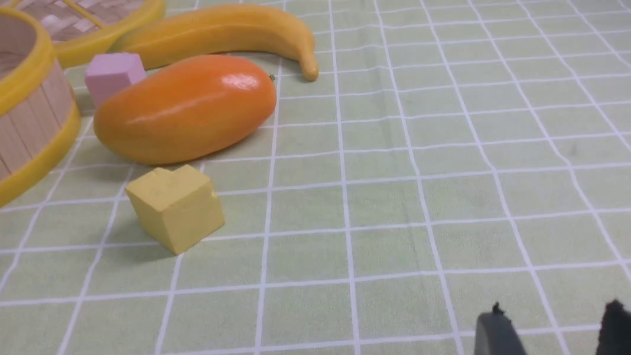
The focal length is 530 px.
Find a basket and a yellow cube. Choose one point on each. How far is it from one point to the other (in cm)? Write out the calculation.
Basket: at (17, 122), depth ≈ 34.4 cm
Yellow cube: at (175, 200), depth ≈ 29.2 cm
Offset across the image ≈ 12.8 cm
Depth offset = 34.4 - 29.2 = 5.2 cm
Total distance = √(offset across the image² + depth offset²) = √(12.8² + 5.2²) = 13.8 cm
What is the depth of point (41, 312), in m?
0.28
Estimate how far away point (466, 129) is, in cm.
38.7
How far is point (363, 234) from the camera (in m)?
0.32
